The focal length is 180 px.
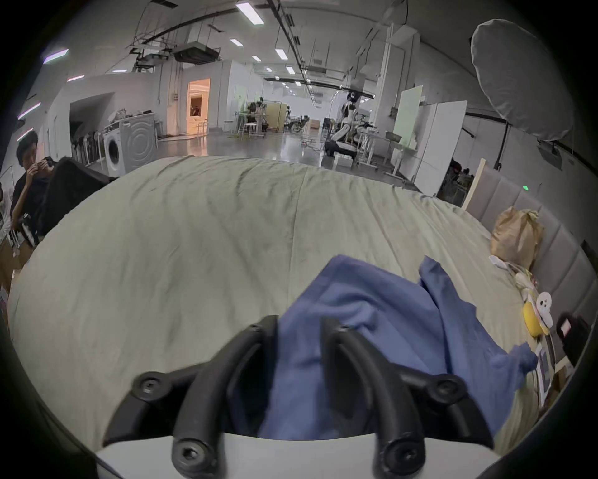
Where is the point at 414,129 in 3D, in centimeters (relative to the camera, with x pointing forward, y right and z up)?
(279.1, 246.1, 237.8)

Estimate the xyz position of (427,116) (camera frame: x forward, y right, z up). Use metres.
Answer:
(2.285, 2.486, 2.405)

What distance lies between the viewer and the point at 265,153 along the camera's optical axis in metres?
3.22

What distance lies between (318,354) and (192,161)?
2.942 ft

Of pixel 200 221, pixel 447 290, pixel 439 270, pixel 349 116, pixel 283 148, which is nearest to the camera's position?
pixel 447 290

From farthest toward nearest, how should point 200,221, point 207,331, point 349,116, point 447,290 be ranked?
point 349,116 → point 200,221 → point 447,290 → point 207,331

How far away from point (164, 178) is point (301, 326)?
67.4cm

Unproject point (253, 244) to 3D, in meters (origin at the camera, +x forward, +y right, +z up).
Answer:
(0.306, -0.080, -0.006)

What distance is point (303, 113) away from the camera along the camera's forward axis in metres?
5.68

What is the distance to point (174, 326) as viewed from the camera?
6.43 inches

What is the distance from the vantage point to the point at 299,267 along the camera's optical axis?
27.8 centimetres

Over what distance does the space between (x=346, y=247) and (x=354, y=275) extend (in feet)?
0.30

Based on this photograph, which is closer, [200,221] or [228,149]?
[200,221]

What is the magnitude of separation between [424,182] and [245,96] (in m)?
6.51

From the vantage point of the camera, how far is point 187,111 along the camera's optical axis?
4.52 m

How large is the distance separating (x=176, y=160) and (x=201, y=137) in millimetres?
5442

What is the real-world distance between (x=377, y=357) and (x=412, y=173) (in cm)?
392.3

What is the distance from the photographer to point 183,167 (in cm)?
60.8

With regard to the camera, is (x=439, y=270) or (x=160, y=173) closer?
(x=439, y=270)

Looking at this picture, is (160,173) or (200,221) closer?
(200,221)

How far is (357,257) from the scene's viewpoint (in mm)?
317

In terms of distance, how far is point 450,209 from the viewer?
71.8 cm

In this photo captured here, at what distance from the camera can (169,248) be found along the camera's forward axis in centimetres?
26.0
